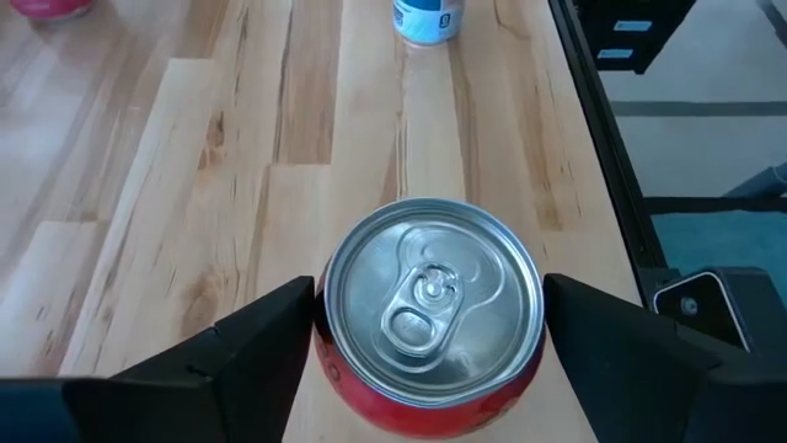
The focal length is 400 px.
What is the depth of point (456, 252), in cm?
10.8
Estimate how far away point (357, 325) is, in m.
0.099
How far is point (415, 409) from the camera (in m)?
0.091
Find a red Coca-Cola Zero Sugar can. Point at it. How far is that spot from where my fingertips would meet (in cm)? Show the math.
Where the fingertips would meet: pixel (433, 294), depth: about 11.0 cm
Red Coca-Cola Zero Sugar can: pixel (431, 330), depth: about 9.9 cm
Forward = object depth - fingertip depth = 9.9 - 11.0 = -1.1 cm
Right of the fingertips: about -0.1 cm
Down from the fingertips: about 0.7 cm
Total distance = sqrt(forward^2 + right^2 + down^2) = sqrt((-1.1)^2 + (-0.1)^2 + 0.7^2) = 1.3 cm
